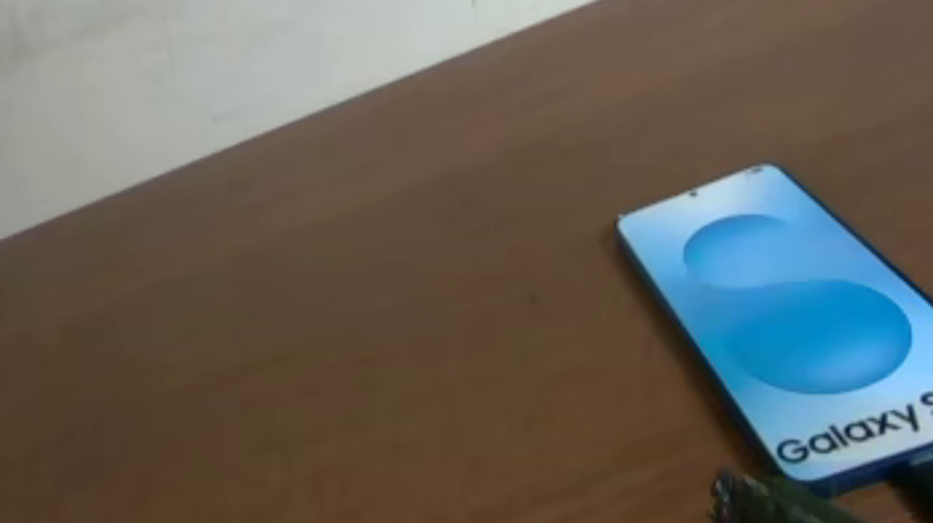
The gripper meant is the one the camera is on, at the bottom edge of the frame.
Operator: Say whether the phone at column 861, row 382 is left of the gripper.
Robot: nope
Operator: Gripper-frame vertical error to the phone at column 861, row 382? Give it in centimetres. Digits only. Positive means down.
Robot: 10
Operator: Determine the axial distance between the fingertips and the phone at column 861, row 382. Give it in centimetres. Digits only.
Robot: 15
